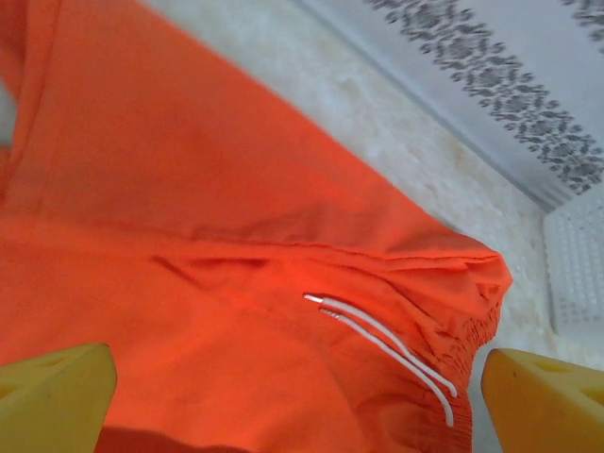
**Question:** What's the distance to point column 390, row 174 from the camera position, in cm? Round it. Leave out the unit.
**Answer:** 42

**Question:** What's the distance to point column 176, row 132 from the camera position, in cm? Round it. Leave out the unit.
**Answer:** 29

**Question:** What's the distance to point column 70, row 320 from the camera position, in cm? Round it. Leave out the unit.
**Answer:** 22

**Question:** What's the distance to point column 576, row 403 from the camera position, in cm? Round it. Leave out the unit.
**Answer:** 7

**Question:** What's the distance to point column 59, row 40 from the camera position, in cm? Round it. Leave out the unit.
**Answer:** 26

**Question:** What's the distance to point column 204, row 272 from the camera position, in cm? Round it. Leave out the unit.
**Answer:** 27

